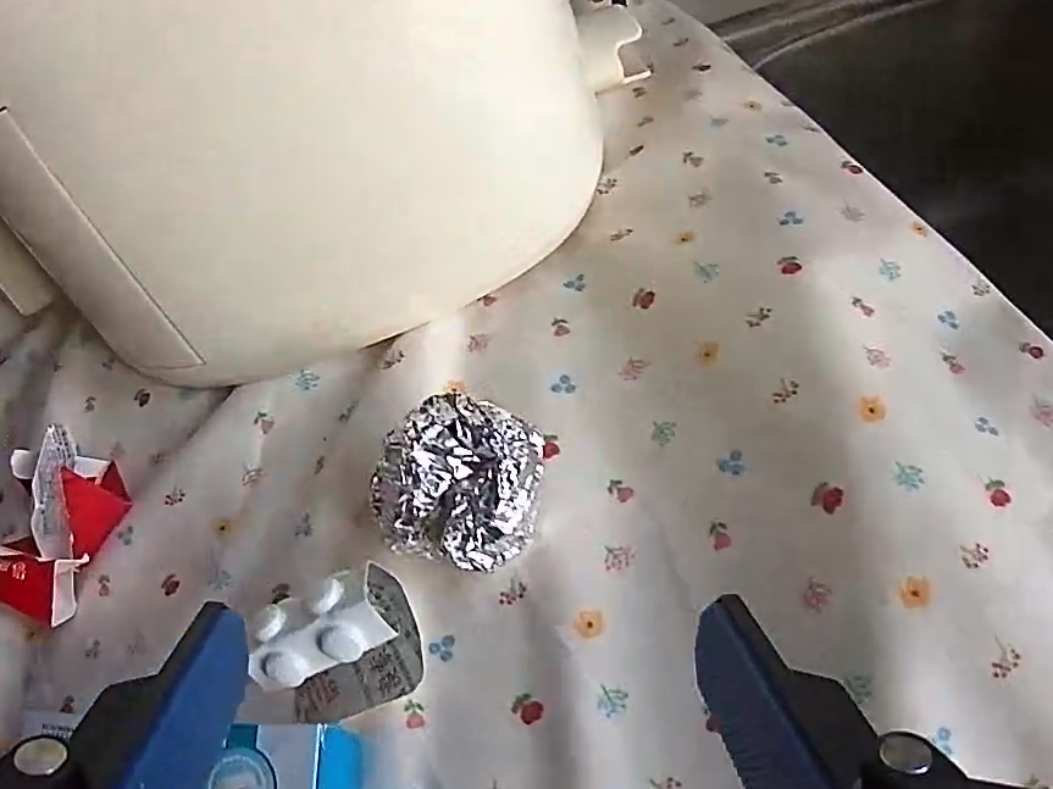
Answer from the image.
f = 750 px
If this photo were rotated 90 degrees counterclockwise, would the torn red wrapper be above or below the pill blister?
Below
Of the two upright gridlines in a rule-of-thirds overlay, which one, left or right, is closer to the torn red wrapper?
Left
